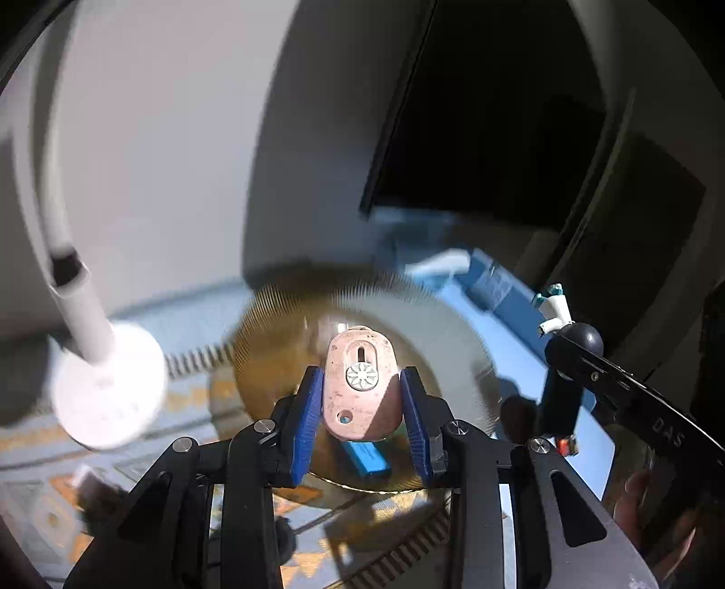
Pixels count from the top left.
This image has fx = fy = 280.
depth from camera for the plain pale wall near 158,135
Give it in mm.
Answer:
176
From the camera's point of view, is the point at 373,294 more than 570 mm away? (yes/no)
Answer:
No.
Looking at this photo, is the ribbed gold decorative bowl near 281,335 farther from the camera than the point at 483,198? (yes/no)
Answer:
No.
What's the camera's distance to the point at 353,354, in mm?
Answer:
126
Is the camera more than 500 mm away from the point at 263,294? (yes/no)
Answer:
No.
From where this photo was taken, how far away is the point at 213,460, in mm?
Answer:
64
